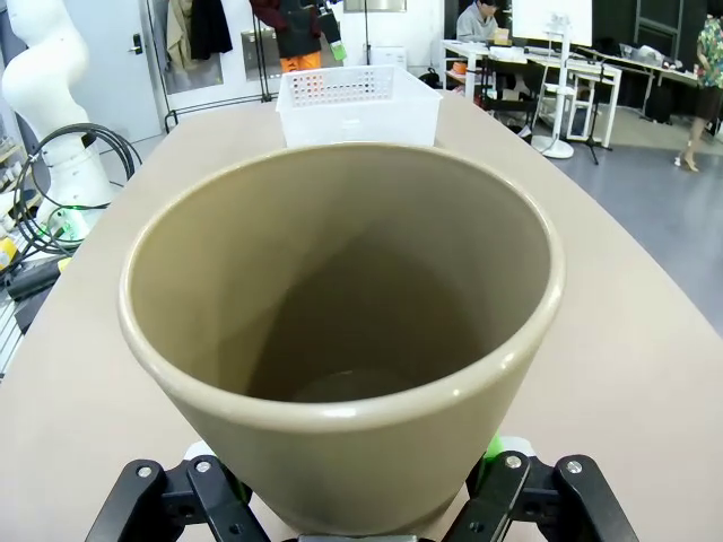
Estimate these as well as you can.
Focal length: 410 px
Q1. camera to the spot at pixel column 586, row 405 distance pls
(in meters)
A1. 0.219 m.

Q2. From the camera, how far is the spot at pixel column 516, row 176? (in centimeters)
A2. 46.2 cm.

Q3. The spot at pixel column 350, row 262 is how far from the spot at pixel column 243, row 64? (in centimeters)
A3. 391.6 cm.

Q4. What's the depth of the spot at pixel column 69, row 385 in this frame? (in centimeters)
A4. 24.2 cm.

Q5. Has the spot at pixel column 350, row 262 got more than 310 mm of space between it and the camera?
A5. No.

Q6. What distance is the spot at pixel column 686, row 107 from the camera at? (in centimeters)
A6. 360.4 cm.

